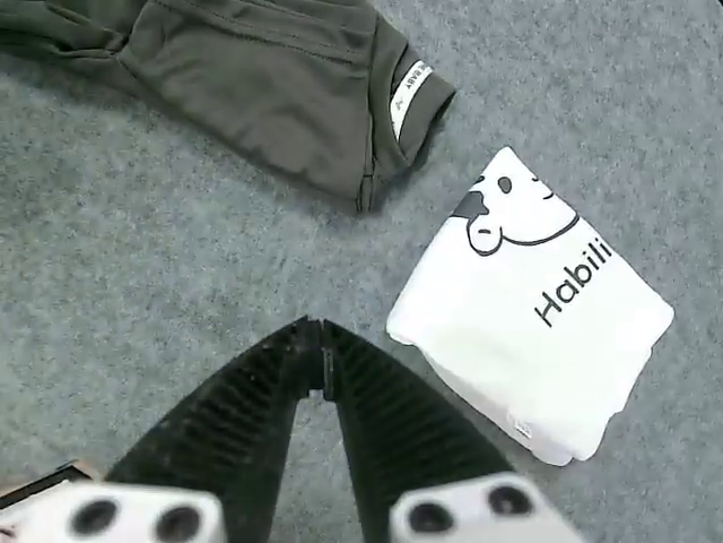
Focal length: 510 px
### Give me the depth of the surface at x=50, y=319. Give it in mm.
Approx. 257 mm

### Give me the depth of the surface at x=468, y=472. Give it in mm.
Approx. 86 mm

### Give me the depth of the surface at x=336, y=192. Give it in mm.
Approx. 275 mm

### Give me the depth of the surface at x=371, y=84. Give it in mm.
Approx. 276 mm

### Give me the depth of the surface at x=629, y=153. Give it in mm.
Approx. 360 mm

